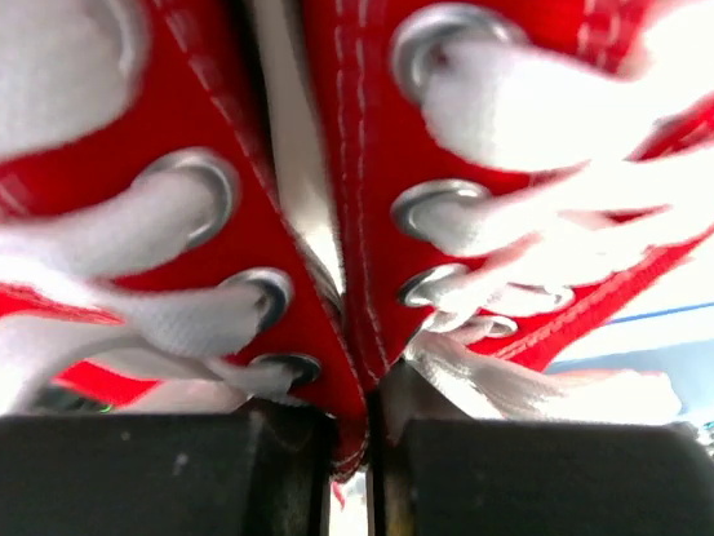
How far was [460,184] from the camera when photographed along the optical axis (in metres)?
0.067

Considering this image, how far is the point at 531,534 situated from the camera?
0.097ft

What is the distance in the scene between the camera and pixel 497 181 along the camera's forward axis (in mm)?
68

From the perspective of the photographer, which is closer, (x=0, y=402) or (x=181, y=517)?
(x=181, y=517)

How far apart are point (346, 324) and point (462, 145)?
37 mm

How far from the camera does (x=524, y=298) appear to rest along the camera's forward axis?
0.108 m

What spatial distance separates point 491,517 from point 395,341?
0.187 ft

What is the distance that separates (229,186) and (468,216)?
33 mm

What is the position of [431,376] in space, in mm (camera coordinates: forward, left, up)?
(93, -14, -20)

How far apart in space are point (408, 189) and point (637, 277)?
7.2 cm

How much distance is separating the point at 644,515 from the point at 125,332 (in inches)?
2.58

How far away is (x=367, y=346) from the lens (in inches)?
3.45

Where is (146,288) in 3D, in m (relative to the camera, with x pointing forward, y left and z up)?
(0.064, 0.027, -0.003)

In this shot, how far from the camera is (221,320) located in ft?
0.228

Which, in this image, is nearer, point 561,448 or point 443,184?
point 561,448

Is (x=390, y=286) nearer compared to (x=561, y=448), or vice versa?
(x=561, y=448)

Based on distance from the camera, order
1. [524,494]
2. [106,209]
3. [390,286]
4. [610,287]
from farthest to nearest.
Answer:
[610,287], [390,286], [106,209], [524,494]

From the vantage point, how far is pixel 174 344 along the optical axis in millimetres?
70

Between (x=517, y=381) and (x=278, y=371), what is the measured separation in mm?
44

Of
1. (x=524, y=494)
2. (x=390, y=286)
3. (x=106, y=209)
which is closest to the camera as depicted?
(x=524, y=494)

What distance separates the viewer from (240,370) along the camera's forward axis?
0.257 feet

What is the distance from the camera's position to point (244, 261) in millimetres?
66

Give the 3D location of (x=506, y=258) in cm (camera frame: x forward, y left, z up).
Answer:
(8.4, -2.5, 0.2)
